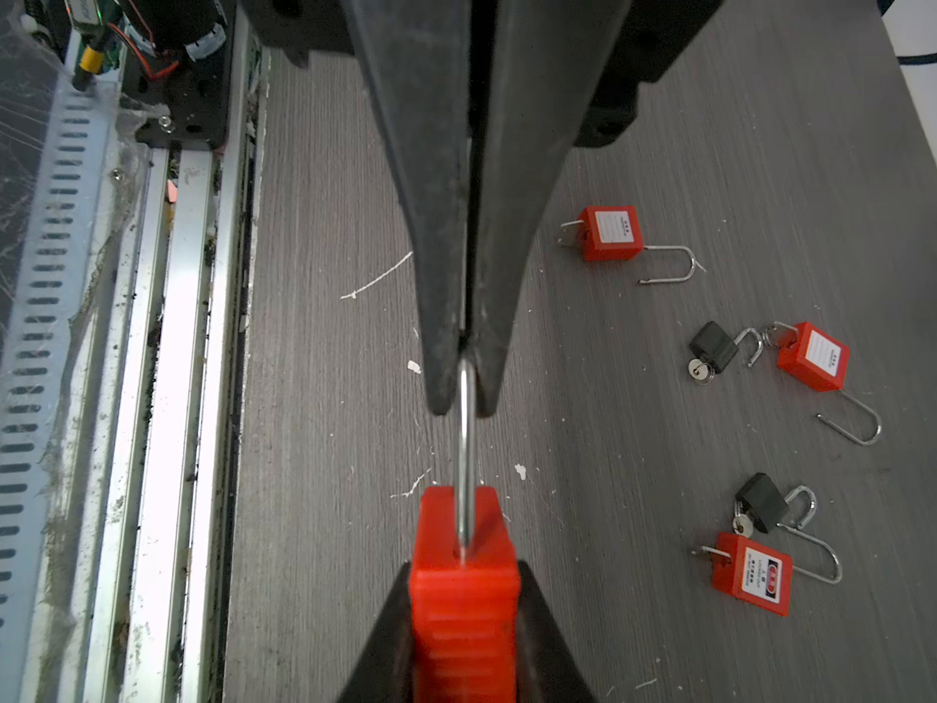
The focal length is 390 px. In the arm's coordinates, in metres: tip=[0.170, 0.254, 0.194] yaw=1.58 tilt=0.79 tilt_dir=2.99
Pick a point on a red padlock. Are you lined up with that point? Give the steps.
Red padlock: pixel (462, 529)
Spot straight below the gripper: (459, 580)
Gap right in the picture ≈ -0.002 m
Gap up in the picture ≈ 0.012 m
Picture right, in the arm's axes = (cos(yaw), sin(yaw)) = (cos(1.58), sin(1.58)) = (-0.009, 1.000)
Picture up, in the arm's axes = (-sin(yaw), cos(yaw)) = (-1.000, -0.009)
Move = gap right × picture right + gap up × picture up = -0.002 × (-0.009, 1.000) + 0.012 × (-1.000, -0.009) = (-0.012, -0.002) m
New position = tip + move = (0.170, 0.254) + (-0.012, -0.002) = (0.158, 0.252) m
Distance to move = √((-0.012)² + (-0.002)²) = 0.012 m
Lined up (within 0.02 m)? 0.012 < 0.02, so yes
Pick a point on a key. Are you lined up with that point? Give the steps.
Key: pixel (566, 235)
Spot straight below the gripper: (459, 580)
Gap right in the picture ≈ 0.122 m
Gap up in the picture ≈ 0.215 m
Picture right, in the arm's axes = (cos(yaw), sin(yaw)) = (cos(1.58), sin(1.58)) = (-0.009, 1.000)
Picture up, in the arm's axes = (-sin(yaw), cos(yaw)) = (-1.000, -0.009)
Move = gap right × picture right + gap up × picture up = 0.122 × (-0.009, 1.000) + 0.215 × (-1.000, -0.009) = (-0.216, 0.120) m
New position = tip + move = (0.170, 0.254) + (-0.216, 0.120) = (-0.046, 0.374) m
Distance to move = √((-0.216)² + 0.120²) = 0.247 m
Lined up (within 0.02 m)? 0.247 ≥ 0.02, so no
